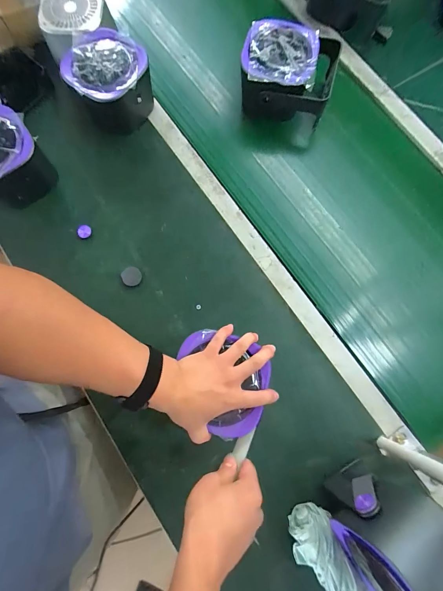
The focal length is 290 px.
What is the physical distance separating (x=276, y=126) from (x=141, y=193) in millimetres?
326

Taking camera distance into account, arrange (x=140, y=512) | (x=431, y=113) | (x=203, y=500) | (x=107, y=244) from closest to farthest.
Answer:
(x=203, y=500), (x=107, y=244), (x=431, y=113), (x=140, y=512)

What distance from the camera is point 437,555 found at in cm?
33.2

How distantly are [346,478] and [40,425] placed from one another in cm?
49.6

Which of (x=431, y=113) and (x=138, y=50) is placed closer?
(x=138, y=50)

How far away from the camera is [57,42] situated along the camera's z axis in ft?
1.788

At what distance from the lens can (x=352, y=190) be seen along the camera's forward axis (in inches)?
24.64

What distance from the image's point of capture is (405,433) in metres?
0.512

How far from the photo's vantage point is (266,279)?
56.0cm

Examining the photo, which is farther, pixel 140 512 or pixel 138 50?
pixel 140 512

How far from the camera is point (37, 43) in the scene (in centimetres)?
58.1

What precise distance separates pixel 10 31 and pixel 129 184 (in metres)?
0.397

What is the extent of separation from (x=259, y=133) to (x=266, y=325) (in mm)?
432

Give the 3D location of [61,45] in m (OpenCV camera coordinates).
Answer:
(-0.301, -0.472, 0.545)

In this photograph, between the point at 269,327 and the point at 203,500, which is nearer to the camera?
the point at 203,500

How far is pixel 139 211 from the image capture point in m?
0.583

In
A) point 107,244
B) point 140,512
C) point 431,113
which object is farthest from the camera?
point 140,512

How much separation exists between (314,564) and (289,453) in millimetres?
147

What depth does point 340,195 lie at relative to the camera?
639 mm

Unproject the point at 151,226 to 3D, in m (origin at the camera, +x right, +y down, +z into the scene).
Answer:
(-0.142, -0.139, 0.582)

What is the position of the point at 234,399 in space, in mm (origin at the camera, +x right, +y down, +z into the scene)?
(17, 137, 383)

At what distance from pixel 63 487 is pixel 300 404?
0.396 meters

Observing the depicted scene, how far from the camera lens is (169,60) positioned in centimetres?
65.1
